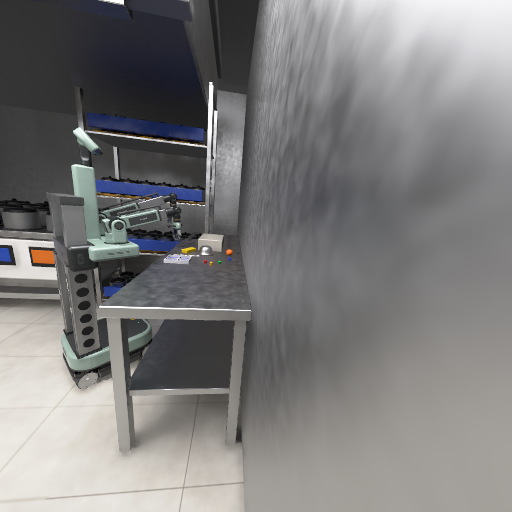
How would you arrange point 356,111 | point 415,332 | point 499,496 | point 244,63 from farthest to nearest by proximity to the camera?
1. point 244,63
2. point 356,111
3. point 415,332
4. point 499,496

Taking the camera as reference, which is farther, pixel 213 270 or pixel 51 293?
pixel 51 293

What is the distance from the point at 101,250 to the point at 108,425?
42.30 inches

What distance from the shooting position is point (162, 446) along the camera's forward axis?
1.172m

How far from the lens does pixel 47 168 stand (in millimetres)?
4075

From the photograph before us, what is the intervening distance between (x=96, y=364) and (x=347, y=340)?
1878 millimetres

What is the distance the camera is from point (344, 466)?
236mm

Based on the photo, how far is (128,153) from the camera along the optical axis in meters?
4.163

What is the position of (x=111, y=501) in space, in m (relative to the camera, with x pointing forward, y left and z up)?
(0.946, 0.669, -1.137)

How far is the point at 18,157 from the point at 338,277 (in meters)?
6.316

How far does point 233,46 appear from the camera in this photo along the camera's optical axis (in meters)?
2.876

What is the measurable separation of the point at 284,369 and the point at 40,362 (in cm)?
221.8

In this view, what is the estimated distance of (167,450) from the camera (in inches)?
45.49

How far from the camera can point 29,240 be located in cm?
194.6

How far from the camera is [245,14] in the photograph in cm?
237.0

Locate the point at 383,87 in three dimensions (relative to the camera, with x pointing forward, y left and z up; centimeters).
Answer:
(21.2, -13.2, 17.5)

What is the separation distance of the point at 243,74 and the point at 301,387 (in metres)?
4.568

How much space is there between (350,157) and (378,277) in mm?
161

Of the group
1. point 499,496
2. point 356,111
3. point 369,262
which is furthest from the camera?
point 356,111

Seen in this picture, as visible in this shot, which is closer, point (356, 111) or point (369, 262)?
point (369, 262)

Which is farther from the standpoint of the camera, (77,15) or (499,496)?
(77,15)

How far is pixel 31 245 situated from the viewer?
6.411ft

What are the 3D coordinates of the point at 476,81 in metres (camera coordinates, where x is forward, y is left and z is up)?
(0.129, -0.139, 0.110)
